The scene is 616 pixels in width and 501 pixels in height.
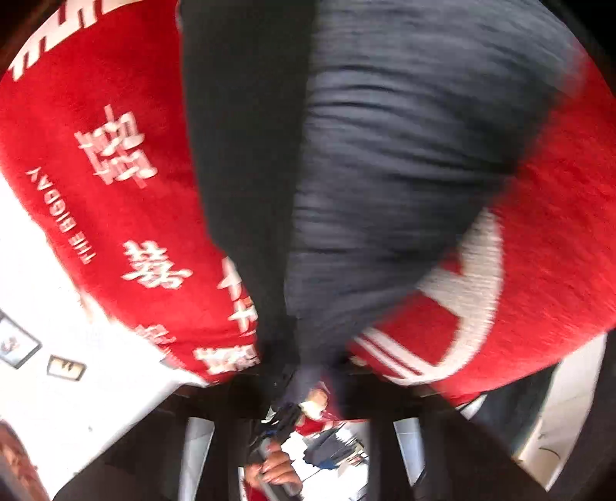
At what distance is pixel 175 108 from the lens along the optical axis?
11.23 inches

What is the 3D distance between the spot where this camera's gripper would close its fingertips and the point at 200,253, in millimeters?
481

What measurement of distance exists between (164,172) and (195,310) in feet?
1.600

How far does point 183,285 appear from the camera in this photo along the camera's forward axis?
1.971 ft

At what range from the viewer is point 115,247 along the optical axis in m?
0.462

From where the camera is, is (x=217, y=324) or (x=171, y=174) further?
(x=217, y=324)

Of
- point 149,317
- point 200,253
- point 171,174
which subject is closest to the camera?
point 171,174

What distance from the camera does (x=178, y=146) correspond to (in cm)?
33.7

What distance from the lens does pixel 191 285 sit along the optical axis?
607mm

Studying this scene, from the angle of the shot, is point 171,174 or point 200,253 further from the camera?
point 200,253

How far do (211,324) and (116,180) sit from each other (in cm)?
60.0

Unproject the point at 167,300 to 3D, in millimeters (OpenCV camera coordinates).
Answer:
(-420, 117, 647)

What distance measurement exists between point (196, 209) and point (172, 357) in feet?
2.913

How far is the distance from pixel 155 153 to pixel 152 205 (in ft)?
0.407

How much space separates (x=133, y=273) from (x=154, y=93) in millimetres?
480

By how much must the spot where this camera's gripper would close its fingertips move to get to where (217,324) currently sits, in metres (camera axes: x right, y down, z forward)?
(-0.312, 0.187, 0.677)

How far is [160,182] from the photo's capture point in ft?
1.206

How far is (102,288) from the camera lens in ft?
1.731

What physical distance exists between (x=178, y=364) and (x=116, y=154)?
3.588 feet

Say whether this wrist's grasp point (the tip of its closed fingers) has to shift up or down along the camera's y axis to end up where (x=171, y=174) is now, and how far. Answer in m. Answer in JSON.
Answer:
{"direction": "up", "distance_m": 0.199}

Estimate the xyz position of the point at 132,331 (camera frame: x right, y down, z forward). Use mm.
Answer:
(-667, 268, 728)

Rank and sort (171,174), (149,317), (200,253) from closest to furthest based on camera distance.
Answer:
(171,174) → (200,253) → (149,317)

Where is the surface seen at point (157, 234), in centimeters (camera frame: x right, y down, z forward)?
(-32.7, -6.5, 46.0)

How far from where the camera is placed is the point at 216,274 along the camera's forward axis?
0.617 m

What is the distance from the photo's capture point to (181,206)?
0.429m
